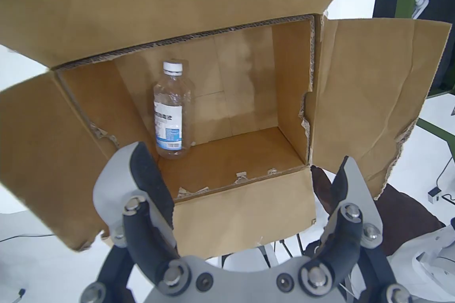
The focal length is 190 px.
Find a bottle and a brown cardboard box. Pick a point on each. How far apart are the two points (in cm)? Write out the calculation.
Bottle: at (173, 94), depth ≈ 33.0 cm
Brown cardboard box: at (293, 88), depth ≈ 31.9 cm
Gap across the image ≈ 20.8 cm
Depth gap = 33.0 - 31.9 = 1.1 cm
Total distance = √(gap across the image² + depth gap²) = √(20.8² + 1.1²) = 20.8 cm
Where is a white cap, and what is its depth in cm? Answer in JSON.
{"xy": [171, 68], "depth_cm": 31.6}
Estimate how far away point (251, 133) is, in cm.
45.4
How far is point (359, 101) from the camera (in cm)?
23.0
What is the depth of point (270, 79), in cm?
39.8
